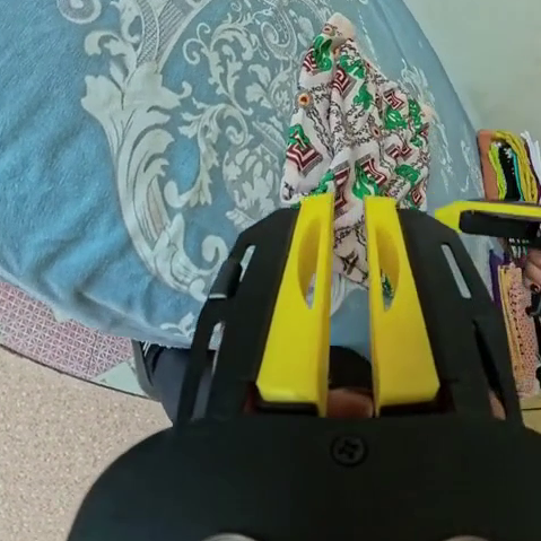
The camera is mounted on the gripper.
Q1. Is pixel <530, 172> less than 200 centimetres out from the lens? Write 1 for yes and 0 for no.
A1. 1

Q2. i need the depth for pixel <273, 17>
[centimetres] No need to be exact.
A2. around 34 centimetres

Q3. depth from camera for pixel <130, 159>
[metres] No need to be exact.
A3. around 0.21 metres

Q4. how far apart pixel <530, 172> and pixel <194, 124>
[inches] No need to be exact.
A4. around 52 inches

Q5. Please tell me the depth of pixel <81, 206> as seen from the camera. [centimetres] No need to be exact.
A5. around 19 centimetres

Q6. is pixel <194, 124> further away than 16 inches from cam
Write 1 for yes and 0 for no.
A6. 0

